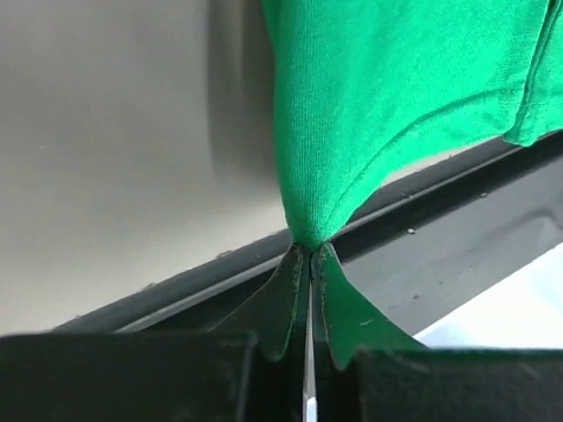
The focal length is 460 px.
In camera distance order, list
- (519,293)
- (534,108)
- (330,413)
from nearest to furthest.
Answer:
(330,413), (534,108), (519,293)

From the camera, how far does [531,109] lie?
0.656ft

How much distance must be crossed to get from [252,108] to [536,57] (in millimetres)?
129

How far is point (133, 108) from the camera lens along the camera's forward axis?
0.12 m

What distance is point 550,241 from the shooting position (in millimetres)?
362

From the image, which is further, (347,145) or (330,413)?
(347,145)

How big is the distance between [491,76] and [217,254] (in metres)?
0.13

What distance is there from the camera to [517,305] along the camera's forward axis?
44.1 cm

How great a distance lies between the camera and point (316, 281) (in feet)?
0.36

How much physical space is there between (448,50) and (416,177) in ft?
0.23

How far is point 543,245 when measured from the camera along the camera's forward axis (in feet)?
1.17

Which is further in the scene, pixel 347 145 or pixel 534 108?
pixel 534 108

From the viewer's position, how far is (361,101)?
0.474 ft

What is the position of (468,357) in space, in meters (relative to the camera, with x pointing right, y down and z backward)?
(0.013, 0.011, -0.033)

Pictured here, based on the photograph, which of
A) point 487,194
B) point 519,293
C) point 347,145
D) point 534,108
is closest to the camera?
point 347,145

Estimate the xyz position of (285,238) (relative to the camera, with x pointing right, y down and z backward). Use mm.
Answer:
(2, 11, -190)

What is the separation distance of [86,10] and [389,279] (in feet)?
0.67

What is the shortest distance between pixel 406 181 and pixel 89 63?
0.499 ft

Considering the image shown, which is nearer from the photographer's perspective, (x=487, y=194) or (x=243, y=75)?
(x=243, y=75)

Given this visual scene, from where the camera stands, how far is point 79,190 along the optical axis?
5.02 inches

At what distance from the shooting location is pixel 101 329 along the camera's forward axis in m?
0.17

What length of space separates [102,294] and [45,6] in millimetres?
94

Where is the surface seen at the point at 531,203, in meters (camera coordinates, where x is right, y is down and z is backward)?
(0.165, -0.005, -0.294)
